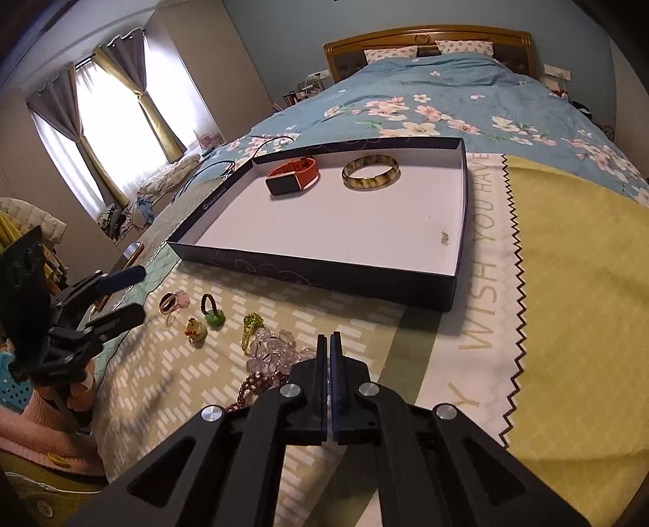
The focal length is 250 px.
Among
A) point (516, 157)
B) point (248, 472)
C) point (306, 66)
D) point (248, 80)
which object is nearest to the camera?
point (248, 472)

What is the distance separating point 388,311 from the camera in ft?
0.473

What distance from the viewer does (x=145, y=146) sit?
67.64 inches

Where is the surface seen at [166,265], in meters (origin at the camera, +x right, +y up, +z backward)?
(-0.213, 0.020, -0.284)

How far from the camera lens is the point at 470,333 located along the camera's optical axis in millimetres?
117

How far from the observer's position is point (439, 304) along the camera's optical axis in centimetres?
12.8

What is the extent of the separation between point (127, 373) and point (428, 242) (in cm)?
30.2

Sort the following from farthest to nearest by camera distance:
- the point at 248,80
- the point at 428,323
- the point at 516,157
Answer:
1. the point at 248,80
2. the point at 516,157
3. the point at 428,323

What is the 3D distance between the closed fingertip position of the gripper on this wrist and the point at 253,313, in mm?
65

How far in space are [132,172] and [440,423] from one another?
2746 millimetres

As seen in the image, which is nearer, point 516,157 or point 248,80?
point 516,157

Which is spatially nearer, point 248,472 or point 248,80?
point 248,472

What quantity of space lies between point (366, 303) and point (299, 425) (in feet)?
0.324

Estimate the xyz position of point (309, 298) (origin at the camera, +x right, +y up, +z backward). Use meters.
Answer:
(-0.011, -0.012, -0.171)

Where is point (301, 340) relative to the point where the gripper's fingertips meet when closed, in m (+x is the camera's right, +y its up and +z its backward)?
(-0.016, 0.000, -0.022)

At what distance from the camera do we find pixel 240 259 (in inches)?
7.49

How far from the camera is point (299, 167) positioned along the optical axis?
30.2 centimetres

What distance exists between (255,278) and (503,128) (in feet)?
2.358

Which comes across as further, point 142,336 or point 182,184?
point 182,184

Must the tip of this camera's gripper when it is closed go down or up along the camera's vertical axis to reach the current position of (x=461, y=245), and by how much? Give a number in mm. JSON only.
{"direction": "up", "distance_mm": 56}

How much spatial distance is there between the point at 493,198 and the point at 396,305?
0.139 metres

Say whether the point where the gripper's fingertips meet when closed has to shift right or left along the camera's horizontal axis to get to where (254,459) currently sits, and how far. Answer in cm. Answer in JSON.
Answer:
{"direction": "left", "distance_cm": 1.8}

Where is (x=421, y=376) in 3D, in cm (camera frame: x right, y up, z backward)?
(4.8, -4.9, -11.4)

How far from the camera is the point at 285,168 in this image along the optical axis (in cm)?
30.3

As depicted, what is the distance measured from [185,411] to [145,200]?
2.252m

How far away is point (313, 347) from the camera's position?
146 mm

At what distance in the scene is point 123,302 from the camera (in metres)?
0.271
